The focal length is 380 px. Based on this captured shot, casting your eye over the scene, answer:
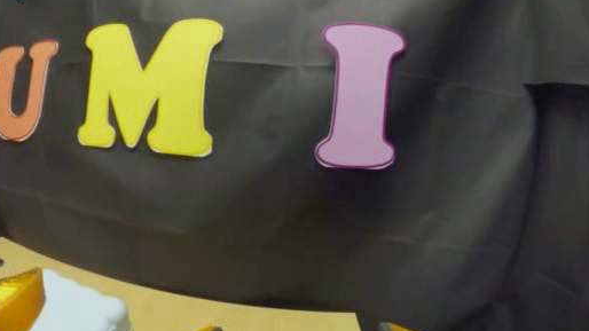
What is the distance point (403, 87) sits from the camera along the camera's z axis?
2.276 ft

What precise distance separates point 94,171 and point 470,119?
0.816 meters

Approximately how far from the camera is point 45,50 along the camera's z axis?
0.746m

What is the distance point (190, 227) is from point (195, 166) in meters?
0.146

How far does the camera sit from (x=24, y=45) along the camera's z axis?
74.9cm

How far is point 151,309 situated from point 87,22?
75.7 cm

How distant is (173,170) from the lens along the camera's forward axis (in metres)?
0.747

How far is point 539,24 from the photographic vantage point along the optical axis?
2.230 ft

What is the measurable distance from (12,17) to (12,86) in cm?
23.4

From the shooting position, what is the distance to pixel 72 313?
44.7 cm

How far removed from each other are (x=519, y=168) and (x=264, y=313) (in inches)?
25.99

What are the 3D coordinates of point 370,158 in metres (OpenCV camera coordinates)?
(0.146, -0.017, 0.713)

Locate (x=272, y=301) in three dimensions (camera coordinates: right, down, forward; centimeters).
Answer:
(-4.9, 33.8, 78.0)

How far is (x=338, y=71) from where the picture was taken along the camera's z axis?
2.272 feet

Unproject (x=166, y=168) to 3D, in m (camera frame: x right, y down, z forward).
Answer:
(-0.263, 0.004, 0.748)

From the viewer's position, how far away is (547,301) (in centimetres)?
63.7

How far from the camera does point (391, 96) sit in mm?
697

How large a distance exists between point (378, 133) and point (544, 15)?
1.718ft
